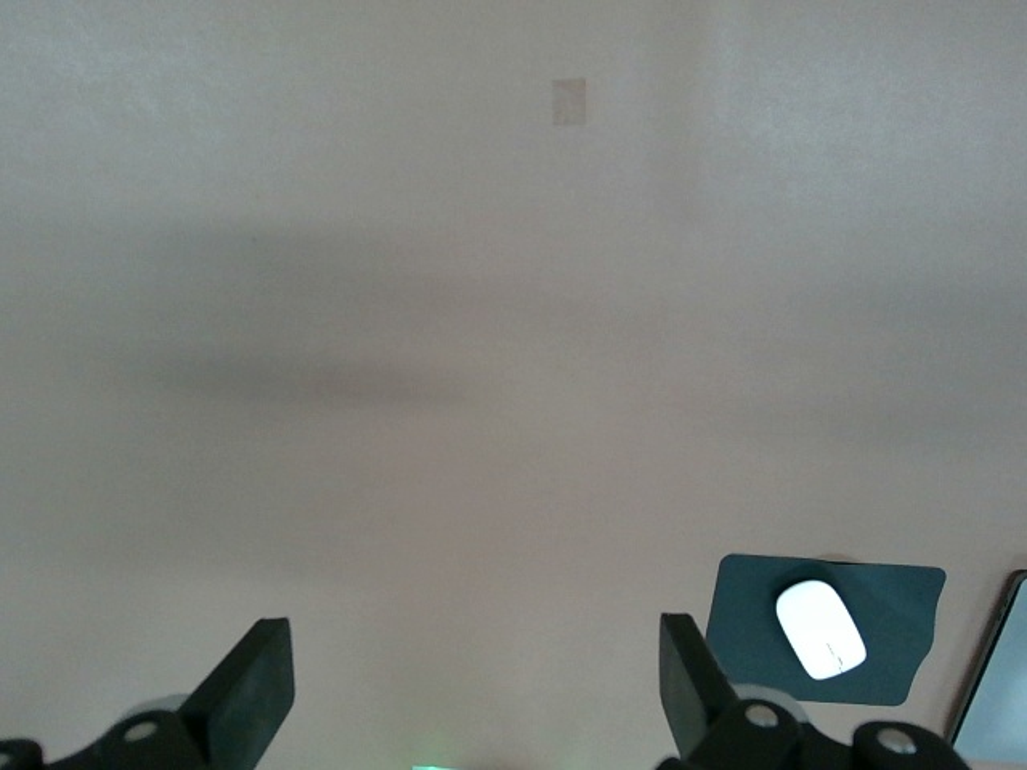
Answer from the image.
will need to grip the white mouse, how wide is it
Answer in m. 0.057 m
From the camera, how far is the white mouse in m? 0.546 m
